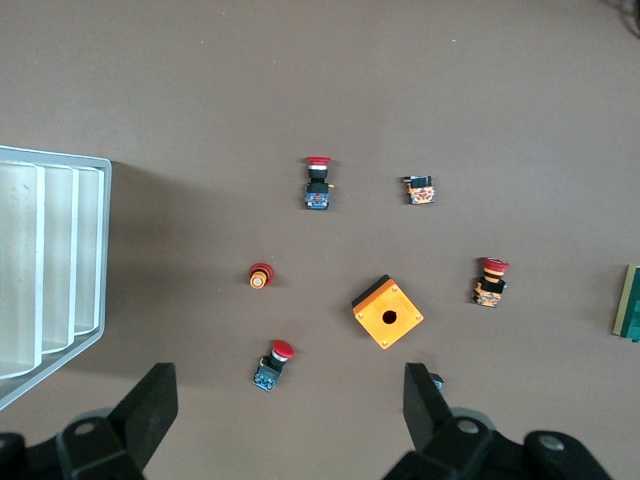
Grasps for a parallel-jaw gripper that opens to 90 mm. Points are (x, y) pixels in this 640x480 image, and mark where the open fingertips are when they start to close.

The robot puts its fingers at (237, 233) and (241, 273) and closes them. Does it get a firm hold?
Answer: No

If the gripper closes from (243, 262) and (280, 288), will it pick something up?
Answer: Yes

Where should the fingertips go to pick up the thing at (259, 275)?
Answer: [[237, 279], [283, 273]]

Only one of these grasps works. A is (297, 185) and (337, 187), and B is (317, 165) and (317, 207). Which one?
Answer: A

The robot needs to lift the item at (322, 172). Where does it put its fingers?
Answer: [[300, 183], [334, 184]]

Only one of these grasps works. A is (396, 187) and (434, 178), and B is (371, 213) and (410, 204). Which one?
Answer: A

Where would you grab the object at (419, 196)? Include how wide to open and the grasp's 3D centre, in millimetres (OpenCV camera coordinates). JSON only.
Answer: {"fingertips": [[415, 209], [418, 170]], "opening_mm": 61, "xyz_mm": [147, -85, 605]}

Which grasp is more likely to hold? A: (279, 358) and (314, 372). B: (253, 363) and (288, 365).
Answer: B

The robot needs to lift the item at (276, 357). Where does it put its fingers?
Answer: [[257, 354], [287, 370]]

